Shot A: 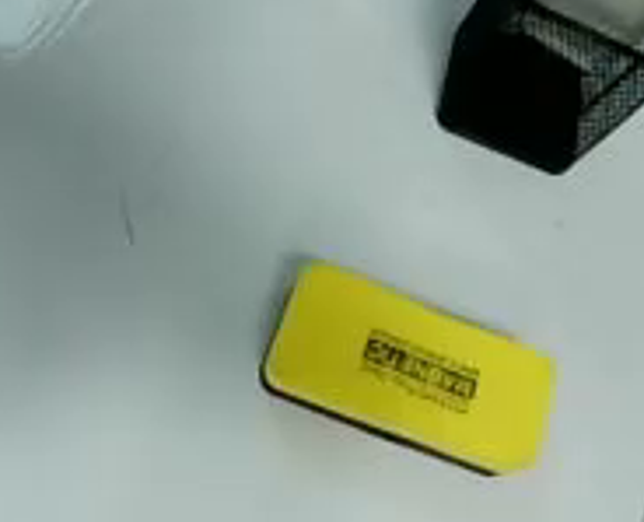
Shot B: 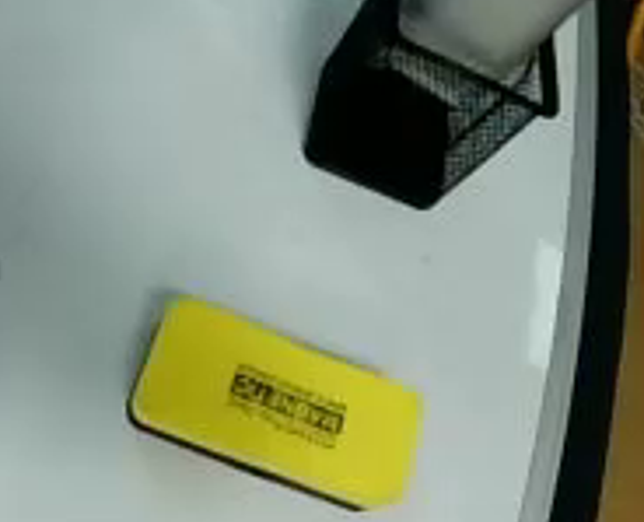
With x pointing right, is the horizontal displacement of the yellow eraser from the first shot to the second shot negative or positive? negative
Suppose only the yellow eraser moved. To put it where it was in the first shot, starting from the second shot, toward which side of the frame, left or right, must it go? right
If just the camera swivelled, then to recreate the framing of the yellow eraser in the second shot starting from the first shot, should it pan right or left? right
